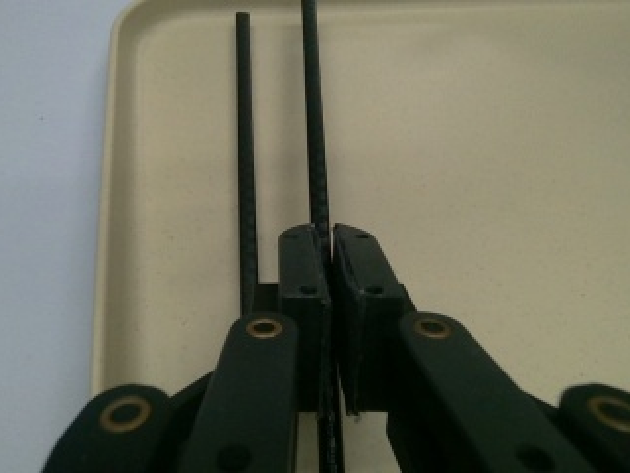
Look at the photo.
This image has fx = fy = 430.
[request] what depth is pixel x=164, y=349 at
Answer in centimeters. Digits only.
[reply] 11.0
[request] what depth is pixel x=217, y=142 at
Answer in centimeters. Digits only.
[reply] 15.1
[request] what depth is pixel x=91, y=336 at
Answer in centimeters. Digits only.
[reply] 11.1
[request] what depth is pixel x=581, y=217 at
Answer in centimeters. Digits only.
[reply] 15.4
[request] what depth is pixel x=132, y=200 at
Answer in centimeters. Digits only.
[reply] 13.2
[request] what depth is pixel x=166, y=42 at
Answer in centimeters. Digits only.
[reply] 17.9
